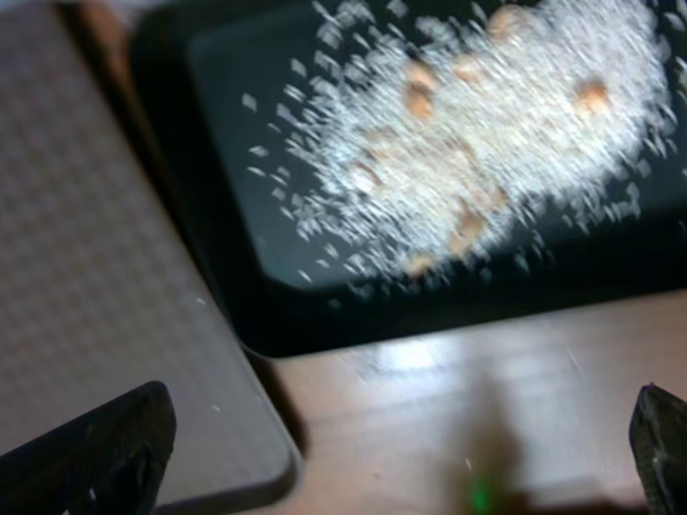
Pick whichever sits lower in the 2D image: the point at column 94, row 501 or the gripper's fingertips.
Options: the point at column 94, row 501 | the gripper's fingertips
the point at column 94, row 501
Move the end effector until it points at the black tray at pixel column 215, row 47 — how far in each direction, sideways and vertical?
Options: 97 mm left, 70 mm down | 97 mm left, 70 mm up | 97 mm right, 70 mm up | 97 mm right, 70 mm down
97 mm left, 70 mm up
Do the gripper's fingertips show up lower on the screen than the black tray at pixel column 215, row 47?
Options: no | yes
yes
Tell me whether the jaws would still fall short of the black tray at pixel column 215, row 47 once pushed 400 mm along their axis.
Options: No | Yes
No
